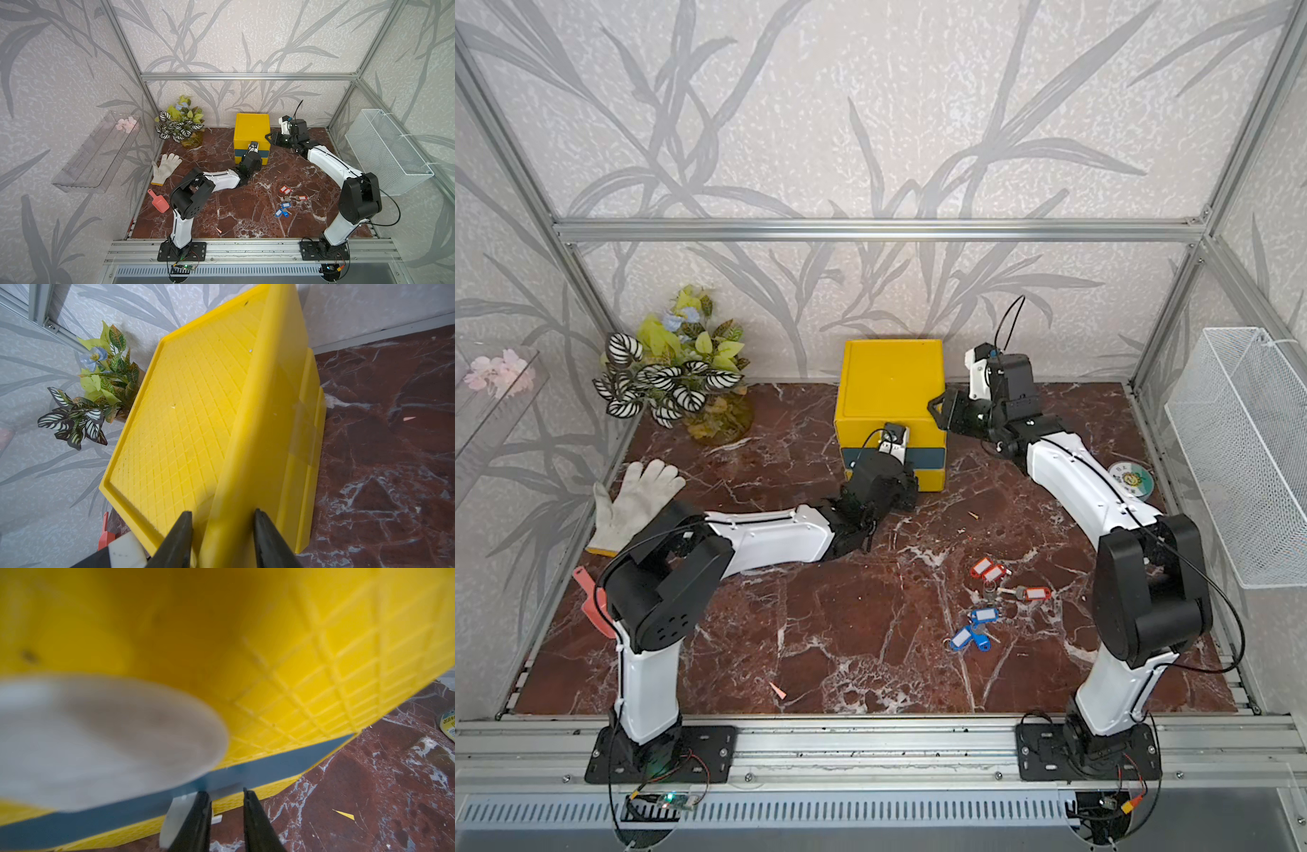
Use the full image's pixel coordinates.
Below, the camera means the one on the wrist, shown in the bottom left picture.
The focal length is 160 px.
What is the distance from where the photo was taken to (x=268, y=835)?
0.062 m

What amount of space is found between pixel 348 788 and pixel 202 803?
22.1cm

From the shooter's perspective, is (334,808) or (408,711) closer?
(334,808)

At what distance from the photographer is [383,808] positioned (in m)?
0.198

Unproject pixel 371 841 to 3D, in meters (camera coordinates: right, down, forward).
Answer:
(0.163, 0.139, 0.178)

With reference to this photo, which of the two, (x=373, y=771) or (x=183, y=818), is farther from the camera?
(x=373, y=771)

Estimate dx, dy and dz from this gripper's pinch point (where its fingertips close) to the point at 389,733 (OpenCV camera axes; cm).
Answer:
(26.9, -1.2, 16.7)

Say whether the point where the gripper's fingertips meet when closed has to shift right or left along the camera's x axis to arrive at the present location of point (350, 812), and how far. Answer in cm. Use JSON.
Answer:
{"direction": "right", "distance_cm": 15.1}

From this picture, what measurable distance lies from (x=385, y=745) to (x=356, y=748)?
5.3cm

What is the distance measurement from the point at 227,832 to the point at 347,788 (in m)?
0.166

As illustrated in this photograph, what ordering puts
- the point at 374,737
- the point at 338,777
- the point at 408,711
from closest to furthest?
the point at 338,777 < the point at 374,737 < the point at 408,711

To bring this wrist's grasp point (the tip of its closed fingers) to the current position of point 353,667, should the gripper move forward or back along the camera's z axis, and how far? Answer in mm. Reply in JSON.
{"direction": "back", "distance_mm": 49}

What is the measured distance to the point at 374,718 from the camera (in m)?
0.080

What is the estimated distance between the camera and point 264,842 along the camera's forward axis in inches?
2.32

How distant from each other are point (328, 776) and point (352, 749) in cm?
6.6

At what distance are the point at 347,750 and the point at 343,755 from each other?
13 millimetres

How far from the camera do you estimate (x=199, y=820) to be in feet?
0.231

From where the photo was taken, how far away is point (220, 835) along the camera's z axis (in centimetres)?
16.9

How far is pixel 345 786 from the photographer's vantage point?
211 mm

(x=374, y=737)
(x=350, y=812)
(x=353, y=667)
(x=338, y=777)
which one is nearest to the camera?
(x=353, y=667)

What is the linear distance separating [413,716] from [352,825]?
246mm

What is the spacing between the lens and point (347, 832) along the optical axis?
0.595 ft

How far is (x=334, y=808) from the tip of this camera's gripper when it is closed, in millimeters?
177

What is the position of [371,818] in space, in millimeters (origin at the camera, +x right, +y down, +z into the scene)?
(174, 123, 191)

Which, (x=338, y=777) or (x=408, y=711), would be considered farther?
(x=408, y=711)

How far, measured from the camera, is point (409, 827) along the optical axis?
18.8 centimetres

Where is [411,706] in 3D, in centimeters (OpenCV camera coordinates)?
(35.2, -0.5, 30.2)
